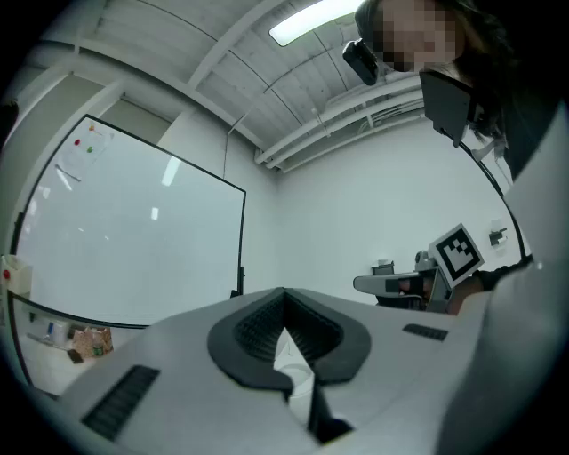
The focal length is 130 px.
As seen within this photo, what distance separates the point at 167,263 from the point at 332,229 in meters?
1.417

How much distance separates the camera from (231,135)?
5.007ft

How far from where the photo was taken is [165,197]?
0.558m

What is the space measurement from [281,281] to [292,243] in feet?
1.620

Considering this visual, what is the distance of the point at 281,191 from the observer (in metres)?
2.047

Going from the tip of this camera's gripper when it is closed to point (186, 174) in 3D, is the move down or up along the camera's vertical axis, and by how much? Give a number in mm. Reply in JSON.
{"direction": "up", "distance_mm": 359}

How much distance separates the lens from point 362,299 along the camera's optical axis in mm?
1035

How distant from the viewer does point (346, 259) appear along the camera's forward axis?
4.062 ft

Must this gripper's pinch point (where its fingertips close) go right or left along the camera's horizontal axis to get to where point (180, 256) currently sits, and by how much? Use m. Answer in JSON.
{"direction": "left", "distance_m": 0.527}

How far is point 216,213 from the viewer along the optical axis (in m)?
0.798

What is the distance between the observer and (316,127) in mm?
1645

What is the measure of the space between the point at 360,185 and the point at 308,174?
0.747 m

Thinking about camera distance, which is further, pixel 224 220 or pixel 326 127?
pixel 326 127

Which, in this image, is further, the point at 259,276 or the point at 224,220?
the point at 259,276

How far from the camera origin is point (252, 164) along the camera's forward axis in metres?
1.750

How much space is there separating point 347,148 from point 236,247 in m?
1.805

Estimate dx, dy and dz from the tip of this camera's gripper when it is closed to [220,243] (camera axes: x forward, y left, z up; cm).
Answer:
(66.8, 39.6, -5.5)

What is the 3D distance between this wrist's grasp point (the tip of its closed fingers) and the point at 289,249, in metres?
1.567

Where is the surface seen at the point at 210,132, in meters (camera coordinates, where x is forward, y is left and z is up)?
(1.247, 0.847, 1.070)

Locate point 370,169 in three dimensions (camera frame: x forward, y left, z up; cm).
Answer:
(131.8, -99.1, 64.8)

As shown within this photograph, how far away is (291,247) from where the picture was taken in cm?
165.0

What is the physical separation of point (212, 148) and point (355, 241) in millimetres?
1793

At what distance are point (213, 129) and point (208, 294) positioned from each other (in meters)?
1.726

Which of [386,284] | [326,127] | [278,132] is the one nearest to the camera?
[386,284]

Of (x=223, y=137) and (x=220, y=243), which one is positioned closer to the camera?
(x=220, y=243)

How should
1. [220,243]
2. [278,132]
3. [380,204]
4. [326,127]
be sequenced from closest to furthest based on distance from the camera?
[220,243] → [380,204] → [326,127] → [278,132]

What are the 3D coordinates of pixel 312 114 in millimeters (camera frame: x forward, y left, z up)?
(1474, -383, 1498)
